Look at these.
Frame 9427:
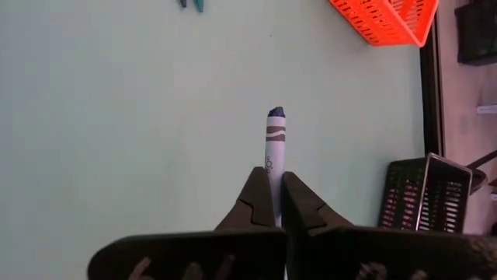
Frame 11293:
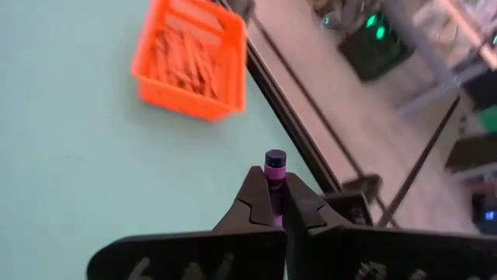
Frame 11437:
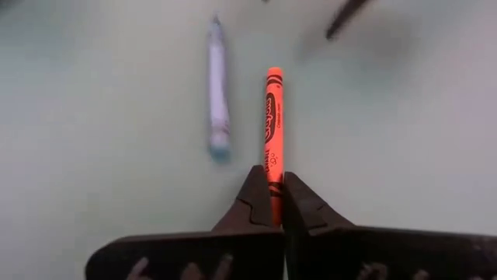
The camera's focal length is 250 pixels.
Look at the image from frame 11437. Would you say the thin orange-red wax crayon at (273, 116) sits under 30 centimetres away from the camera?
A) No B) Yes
B
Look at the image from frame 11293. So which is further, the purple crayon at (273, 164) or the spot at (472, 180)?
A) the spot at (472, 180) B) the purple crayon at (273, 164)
A
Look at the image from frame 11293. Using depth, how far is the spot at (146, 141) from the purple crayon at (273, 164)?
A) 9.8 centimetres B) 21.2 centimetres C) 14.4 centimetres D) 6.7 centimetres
B
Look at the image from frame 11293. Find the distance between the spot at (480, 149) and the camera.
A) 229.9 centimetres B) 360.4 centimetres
A
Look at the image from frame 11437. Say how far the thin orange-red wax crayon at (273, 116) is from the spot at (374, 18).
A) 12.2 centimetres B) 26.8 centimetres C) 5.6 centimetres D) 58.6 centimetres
A
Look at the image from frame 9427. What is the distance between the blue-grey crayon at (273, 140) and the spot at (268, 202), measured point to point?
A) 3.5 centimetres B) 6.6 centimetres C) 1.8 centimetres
A
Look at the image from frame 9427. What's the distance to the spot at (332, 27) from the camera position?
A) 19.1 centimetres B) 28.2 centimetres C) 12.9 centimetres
B
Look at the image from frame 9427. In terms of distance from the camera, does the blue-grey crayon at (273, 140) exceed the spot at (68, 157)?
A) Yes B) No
B
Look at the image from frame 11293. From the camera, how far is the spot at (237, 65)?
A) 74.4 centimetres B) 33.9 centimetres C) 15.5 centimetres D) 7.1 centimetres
B
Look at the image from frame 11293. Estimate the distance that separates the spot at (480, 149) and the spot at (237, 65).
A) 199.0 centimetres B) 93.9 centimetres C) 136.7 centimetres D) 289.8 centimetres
D
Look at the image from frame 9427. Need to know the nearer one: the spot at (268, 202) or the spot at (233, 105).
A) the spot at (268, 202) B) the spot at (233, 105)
A
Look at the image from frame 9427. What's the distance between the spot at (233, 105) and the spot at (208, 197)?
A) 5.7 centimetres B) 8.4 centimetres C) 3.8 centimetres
B
